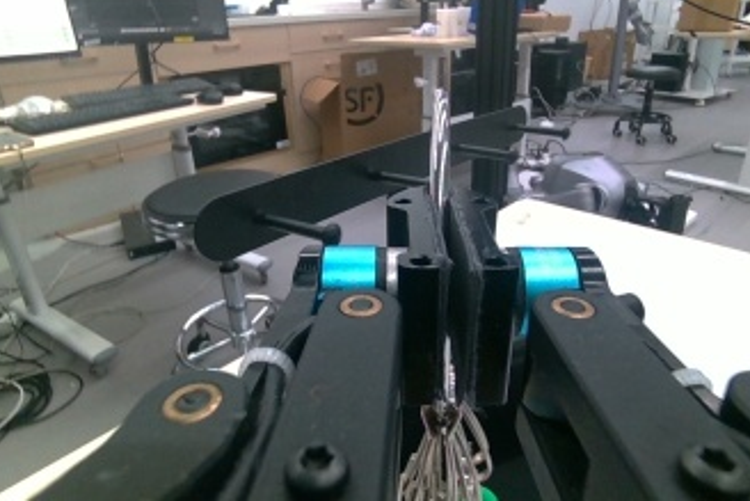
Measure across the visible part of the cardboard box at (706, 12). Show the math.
Real size: about 25.2 cm
Endpoints: (680, 12), (739, 12)
Apparent size = 739 - 680 = 59 px
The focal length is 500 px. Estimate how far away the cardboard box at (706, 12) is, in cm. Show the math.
Depth = focal length * real size / apparent size = 500 * 25.2 / 59 = 213.6 cm
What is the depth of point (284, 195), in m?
0.20
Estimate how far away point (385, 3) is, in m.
3.46
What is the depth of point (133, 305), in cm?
165.3
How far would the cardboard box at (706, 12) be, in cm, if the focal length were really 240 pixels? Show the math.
Depth = focal length * real size / apparent size = 240 * 25.2 / 59 = 102.5 cm
